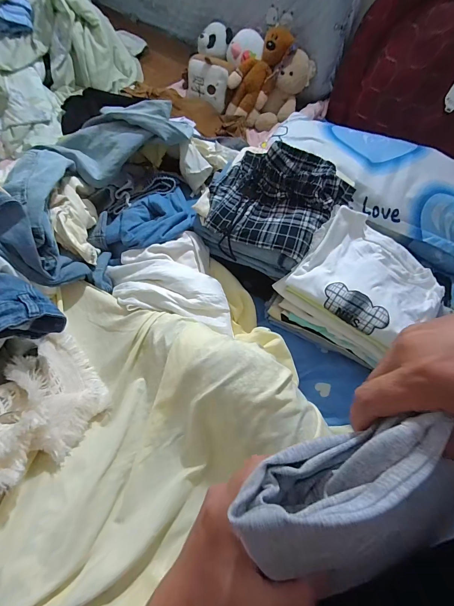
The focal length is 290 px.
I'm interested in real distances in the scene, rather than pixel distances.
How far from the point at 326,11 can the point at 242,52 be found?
0.931 feet

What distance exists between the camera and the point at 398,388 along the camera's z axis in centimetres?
16.8

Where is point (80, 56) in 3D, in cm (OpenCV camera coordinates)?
(-50.8, -85.4, 101.8)

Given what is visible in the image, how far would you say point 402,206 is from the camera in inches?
28.07

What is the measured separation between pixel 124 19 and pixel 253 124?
903 millimetres

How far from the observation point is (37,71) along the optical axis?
3.236 ft

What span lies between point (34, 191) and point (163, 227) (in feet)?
0.77

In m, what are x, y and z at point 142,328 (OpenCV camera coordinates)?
(-0.157, 0.047, 0.544)

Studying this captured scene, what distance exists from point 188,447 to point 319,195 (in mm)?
520

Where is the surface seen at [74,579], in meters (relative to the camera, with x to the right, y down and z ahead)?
(-0.176, 0.318, 0.339)

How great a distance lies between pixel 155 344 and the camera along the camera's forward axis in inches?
20.18

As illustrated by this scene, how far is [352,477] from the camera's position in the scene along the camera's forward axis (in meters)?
0.16

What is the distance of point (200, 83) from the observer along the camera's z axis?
3.596 feet

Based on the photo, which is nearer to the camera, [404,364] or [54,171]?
[404,364]

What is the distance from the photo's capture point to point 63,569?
335mm

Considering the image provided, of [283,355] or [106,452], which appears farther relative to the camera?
[283,355]

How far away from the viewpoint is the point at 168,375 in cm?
48.0

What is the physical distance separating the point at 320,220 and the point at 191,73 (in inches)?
35.98

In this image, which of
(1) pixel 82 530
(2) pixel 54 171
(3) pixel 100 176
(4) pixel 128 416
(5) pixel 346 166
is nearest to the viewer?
(1) pixel 82 530

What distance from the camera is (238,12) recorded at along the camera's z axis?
107.7cm

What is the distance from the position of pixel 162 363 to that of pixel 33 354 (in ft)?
0.74

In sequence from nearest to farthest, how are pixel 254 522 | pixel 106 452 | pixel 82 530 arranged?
1. pixel 254 522
2. pixel 82 530
3. pixel 106 452
